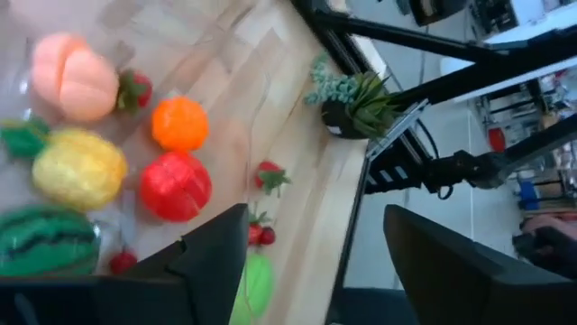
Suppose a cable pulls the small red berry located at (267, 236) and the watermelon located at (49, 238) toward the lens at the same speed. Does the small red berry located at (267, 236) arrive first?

No

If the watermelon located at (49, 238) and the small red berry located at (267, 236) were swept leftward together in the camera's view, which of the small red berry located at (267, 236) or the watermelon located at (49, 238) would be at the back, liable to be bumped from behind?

The small red berry

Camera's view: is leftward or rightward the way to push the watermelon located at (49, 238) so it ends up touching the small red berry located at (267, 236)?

Rightward

